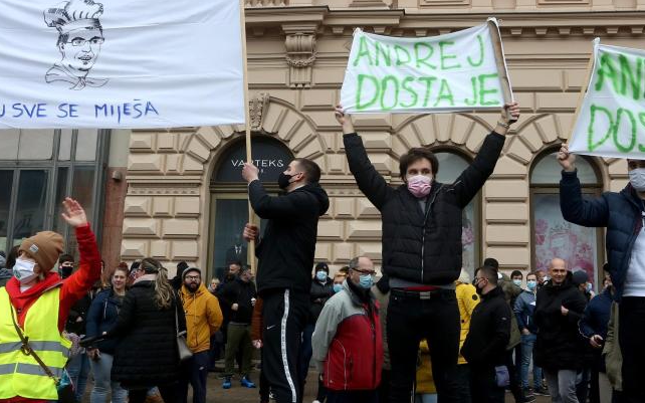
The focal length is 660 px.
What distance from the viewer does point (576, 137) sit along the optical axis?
515cm

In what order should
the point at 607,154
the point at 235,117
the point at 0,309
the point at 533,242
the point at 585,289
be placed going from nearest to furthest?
the point at 0,309, the point at 607,154, the point at 235,117, the point at 585,289, the point at 533,242

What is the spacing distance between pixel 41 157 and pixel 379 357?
1245cm

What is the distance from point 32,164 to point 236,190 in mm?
5077

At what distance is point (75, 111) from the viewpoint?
236 inches

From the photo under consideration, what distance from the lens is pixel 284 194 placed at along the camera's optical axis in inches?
199

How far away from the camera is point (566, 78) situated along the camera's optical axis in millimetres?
14476

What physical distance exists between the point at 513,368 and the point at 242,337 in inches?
166

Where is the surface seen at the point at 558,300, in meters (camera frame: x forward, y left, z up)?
(7.12, -2.51, -1.06)

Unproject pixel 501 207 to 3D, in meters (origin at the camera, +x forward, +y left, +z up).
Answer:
(14.07, -3.78, -0.13)

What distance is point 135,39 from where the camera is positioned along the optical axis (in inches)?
246

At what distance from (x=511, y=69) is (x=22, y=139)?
1152cm

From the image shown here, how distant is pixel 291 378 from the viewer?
4.72 m

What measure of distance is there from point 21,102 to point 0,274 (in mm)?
2622

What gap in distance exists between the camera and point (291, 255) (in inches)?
194

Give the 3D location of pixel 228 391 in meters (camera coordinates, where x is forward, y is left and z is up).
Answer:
(10.50, 1.50, -3.03)

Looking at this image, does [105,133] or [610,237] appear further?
[105,133]

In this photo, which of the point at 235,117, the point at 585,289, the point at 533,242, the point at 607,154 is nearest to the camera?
the point at 607,154

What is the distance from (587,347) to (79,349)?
223 inches

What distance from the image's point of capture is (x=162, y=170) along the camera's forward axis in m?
14.9

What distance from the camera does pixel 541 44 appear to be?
14.6 m

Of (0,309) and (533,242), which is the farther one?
(533,242)

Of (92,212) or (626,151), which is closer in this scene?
(626,151)
